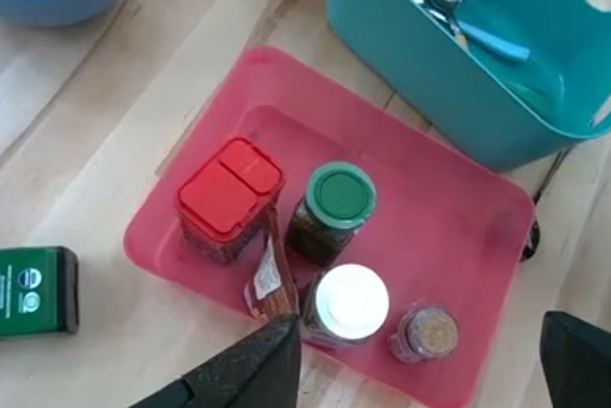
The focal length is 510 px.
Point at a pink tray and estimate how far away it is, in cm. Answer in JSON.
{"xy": [441, 238], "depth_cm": 44.8}
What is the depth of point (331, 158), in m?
0.43
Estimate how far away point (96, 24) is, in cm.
40.9
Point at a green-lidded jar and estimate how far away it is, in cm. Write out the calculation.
Position in the image: (336, 207)
Edge pixels: (303, 199), (361, 227)
Apparent size = √((361 − 303)² + (227 − 199)²) = 64 px
Actual size ≈ 3.9 cm
Distance = focal length × actual size ÷ apparent size = 510 × 3.9 ÷ 64 = 31.1 cm
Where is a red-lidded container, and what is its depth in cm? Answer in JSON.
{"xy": [232, 191], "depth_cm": 32.3}
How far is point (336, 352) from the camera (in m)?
0.38
